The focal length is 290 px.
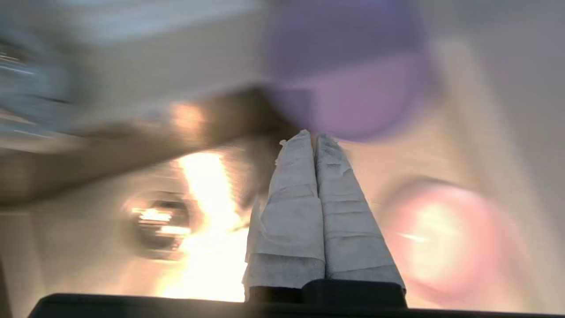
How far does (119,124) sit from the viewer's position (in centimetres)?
32.3

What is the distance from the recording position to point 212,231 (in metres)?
0.533

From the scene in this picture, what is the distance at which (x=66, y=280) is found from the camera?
47.7 centimetres

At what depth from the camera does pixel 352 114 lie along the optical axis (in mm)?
343

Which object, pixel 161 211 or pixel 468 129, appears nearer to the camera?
pixel 468 129

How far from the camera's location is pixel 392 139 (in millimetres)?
362

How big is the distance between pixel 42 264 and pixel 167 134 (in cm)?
33.4

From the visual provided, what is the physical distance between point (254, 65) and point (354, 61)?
127 mm

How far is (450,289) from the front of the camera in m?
0.334

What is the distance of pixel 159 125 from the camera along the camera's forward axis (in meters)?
0.360

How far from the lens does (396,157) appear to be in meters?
0.357

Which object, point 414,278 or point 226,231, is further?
point 226,231

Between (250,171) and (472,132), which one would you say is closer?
(472,132)

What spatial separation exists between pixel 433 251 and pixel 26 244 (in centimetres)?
63.4

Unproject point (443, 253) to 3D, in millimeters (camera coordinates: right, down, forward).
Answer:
(189, 112, 335)

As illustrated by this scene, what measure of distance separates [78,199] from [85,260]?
0.107 metres

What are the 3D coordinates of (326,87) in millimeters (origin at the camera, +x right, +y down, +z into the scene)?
(51, -87, 346)
